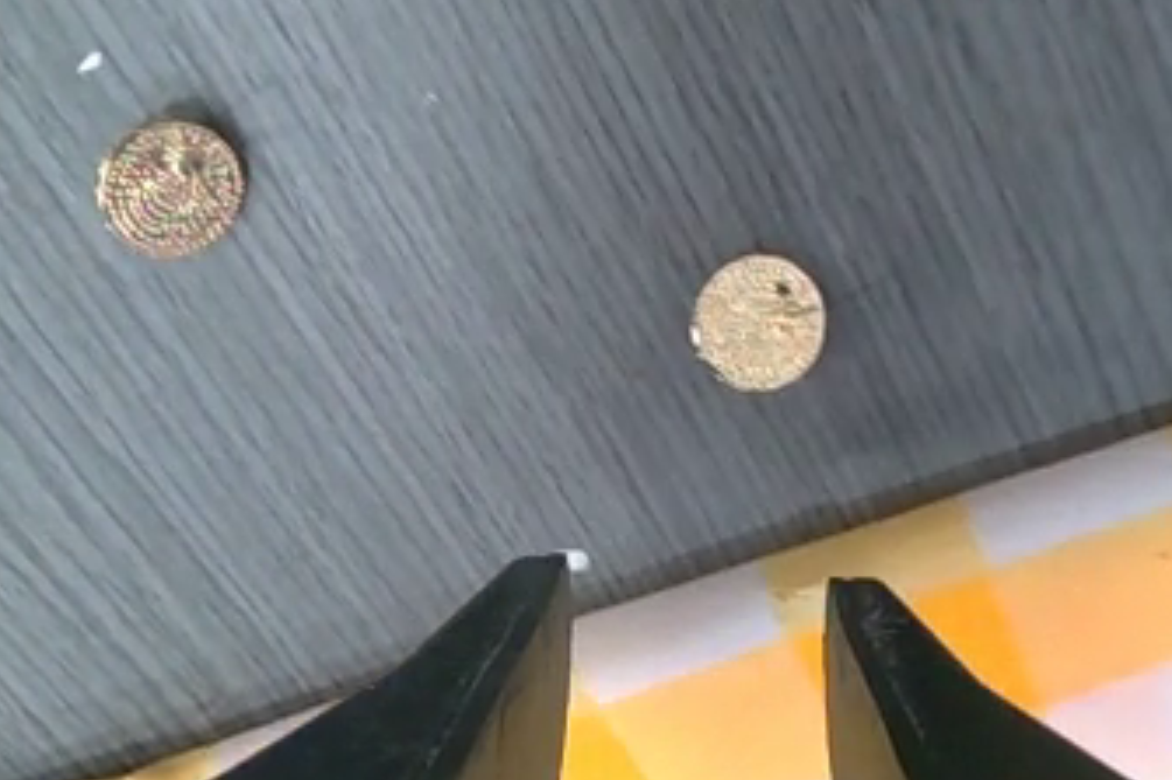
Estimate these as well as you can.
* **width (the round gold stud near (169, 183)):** 0.6 in
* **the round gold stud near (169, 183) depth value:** 5.8 in
